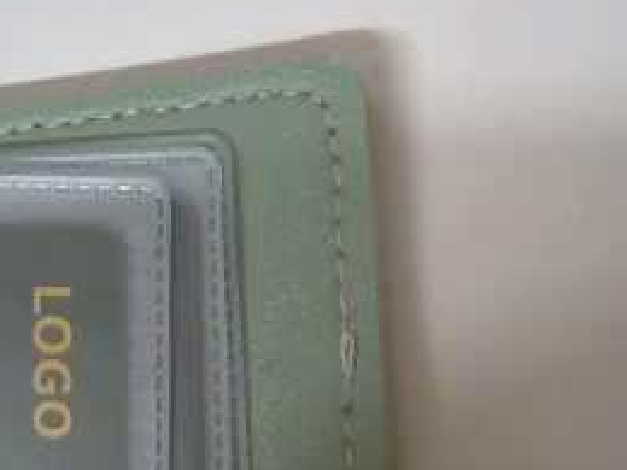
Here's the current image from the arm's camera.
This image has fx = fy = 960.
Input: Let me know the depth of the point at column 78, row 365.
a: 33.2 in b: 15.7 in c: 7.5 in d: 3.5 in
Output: d
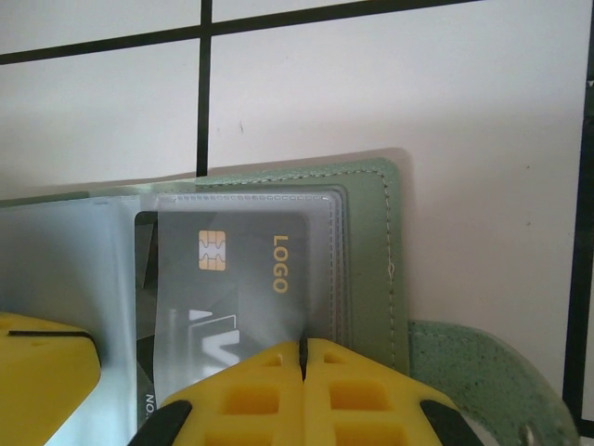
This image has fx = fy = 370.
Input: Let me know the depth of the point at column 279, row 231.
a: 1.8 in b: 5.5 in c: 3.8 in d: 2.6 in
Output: c
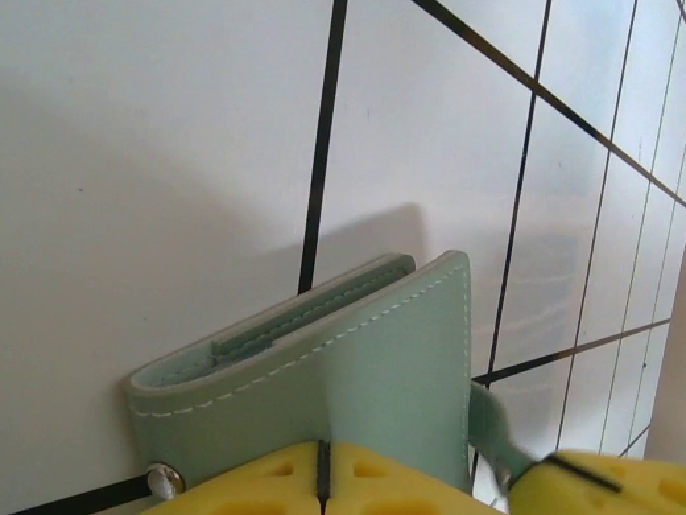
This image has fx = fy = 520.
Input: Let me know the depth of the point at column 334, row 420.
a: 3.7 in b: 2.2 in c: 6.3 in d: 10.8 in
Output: a
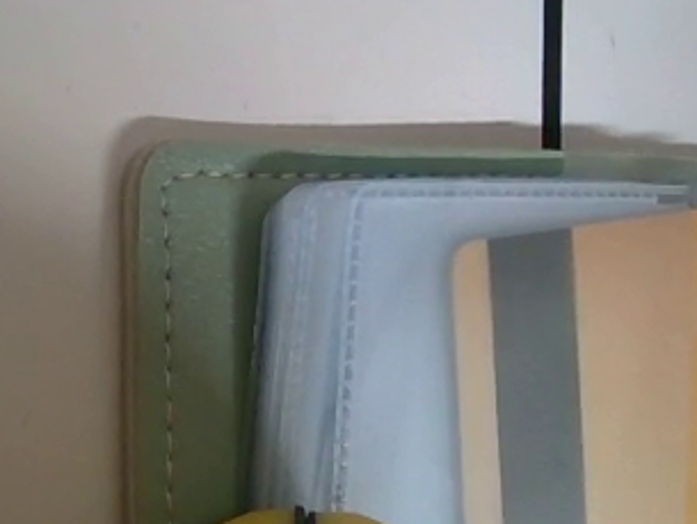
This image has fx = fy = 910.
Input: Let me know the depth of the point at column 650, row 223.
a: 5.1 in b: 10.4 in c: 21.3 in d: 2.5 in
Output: a
